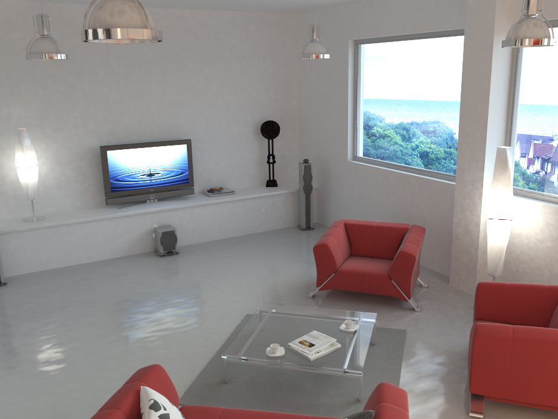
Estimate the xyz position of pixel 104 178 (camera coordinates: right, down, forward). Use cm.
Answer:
(-253, -45, 790)

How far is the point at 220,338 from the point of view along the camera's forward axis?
5378 millimetres

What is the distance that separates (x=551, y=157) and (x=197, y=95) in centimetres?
527

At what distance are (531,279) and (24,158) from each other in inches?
252

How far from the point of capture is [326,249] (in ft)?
19.8

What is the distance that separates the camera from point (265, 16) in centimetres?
884

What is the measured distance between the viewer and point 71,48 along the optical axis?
7.56 metres

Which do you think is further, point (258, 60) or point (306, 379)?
point (258, 60)

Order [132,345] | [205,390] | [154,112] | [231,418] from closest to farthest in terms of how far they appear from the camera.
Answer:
1. [231,418]
2. [205,390]
3. [132,345]
4. [154,112]

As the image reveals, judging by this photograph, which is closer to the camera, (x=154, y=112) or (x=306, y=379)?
(x=306, y=379)

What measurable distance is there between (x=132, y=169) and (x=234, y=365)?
4.18 metres

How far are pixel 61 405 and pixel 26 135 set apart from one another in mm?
4149

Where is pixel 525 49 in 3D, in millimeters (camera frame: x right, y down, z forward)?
(2567, -1670, 5569)

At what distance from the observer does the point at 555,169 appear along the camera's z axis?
546 centimetres

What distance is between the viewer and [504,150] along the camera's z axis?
5.36 metres

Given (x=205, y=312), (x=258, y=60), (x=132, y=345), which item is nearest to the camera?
(x=132, y=345)

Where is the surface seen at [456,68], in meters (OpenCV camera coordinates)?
(2.12, -1.68, 6.40)

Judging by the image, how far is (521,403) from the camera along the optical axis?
13.1ft

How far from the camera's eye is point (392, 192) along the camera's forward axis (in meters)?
7.56

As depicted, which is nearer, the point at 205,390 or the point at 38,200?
the point at 205,390

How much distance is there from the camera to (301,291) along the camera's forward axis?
6475 millimetres

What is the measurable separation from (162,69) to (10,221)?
10.1ft

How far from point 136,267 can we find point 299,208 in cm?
302
